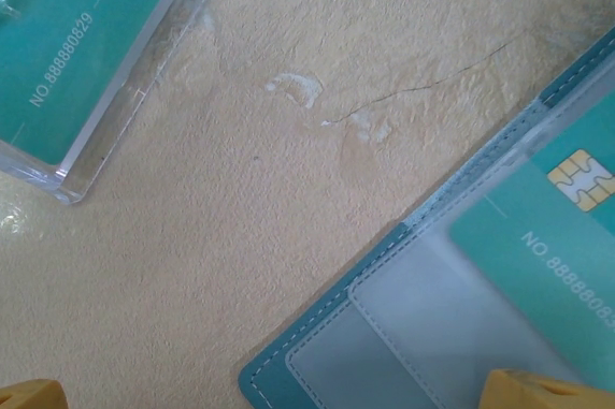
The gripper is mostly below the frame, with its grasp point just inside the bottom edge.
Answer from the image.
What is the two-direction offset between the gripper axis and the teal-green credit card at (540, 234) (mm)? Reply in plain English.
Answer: The in-plane displacement from the gripper axis to the teal-green credit card at (540, 234) amounts to 60 millimetres right and 32 millimetres up.
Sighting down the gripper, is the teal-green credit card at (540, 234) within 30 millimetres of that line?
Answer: No.
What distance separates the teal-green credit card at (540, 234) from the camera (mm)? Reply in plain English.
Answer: The camera is 92 millimetres from the teal-green credit card at (540, 234).
